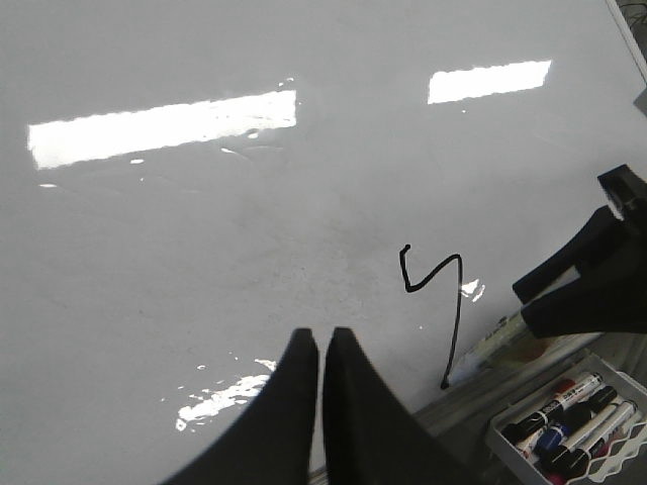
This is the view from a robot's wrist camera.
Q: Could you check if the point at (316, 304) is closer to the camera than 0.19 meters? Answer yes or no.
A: No
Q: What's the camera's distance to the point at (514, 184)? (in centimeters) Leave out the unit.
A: 43.8
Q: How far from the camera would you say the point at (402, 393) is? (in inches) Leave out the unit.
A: 13.0
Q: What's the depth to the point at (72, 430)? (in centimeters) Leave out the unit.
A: 24.2
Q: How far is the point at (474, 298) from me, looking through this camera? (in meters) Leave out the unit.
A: 0.382
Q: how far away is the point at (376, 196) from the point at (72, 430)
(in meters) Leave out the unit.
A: 0.234
